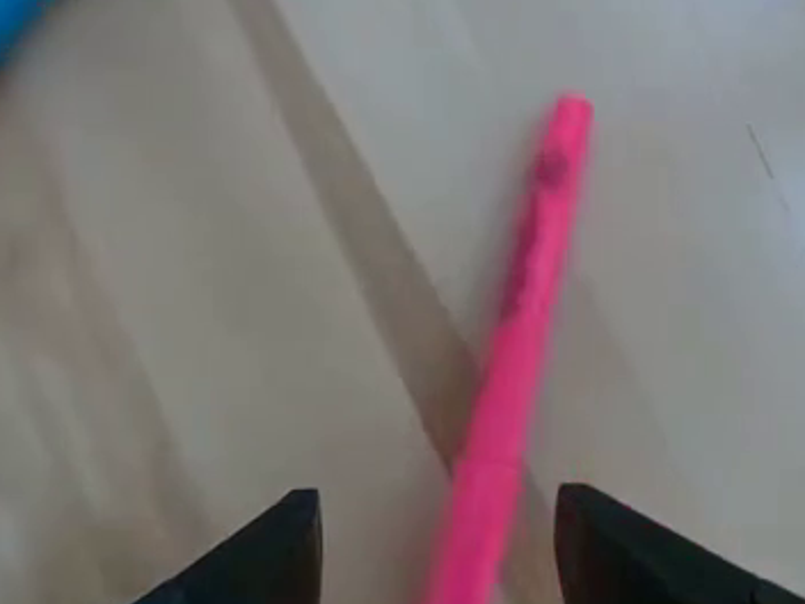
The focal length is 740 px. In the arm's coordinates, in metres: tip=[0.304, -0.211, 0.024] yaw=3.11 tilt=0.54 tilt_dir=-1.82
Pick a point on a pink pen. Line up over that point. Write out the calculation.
Pink pen: pixel (506, 408)
Going straight down, the gripper lands at: (413, 524)
Gap right in the picture ~ 0.015 m
Gap up in the picture ~ 0.020 m
Picture right, in the arm's axes = (cos(yaw), sin(yaw)) = (cos(3.11), sin(3.11)) = (-1.000, 0.032)
Picture up, in the arm's axes = (-sin(yaw), cos(yaw)) = (-0.032, -1.000)
Move = gap right * picture right + gap up * picture up = 0.015 * (-1.000, 0.032) + 0.020 * (-0.032, -1.000) = (-0.016, -0.020) m
New position = tip + move = (0.304, -0.211) + (-0.016, -0.020) = (0.288, -0.231) m
Length of the move = sqrt((-0.016)**2 + (-0.020)**2) = 0.026 m
Already lined up (within 0.02 m)? 0.026 >= 0.02, so no
